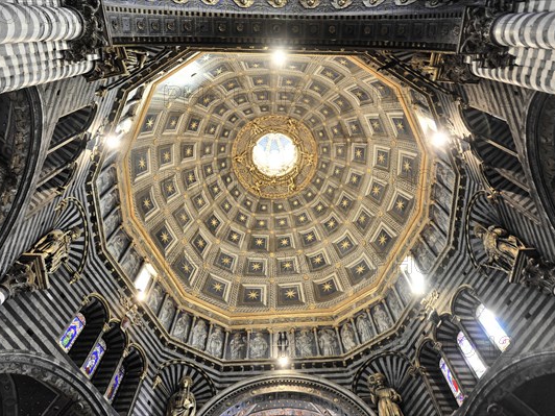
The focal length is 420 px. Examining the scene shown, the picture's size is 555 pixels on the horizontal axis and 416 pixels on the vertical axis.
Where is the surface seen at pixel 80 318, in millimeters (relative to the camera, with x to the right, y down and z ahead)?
(-8943, 5028, 18711)

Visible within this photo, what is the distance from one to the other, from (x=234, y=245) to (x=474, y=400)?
1799 cm

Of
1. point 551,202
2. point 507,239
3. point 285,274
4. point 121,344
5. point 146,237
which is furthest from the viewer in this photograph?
point 285,274

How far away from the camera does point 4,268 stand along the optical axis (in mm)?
14080

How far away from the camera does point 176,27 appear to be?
1502cm

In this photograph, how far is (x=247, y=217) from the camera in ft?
103

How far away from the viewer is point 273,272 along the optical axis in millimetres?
29238

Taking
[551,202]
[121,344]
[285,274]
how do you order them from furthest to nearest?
[285,274]
[121,344]
[551,202]

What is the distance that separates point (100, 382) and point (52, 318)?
3.74 meters

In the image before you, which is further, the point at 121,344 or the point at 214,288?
the point at 214,288

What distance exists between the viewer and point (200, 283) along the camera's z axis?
88.0 ft

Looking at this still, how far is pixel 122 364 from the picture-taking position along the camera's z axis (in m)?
19.9

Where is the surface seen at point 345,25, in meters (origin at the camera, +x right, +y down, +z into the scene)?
(2.47, -6.61, 15.17)

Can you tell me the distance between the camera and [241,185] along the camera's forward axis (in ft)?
104

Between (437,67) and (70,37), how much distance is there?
1253cm

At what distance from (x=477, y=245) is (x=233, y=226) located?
17.0 meters

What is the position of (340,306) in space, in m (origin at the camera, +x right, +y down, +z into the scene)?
(3.89, 6.07, 25.90)

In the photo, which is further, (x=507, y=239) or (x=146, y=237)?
(x=146, y=237)

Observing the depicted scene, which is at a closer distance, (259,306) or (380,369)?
(380,369)

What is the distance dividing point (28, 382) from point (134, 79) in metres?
12.5

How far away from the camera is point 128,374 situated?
1989 cm

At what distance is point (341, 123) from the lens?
2931 cm

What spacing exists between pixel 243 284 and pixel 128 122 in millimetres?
13026
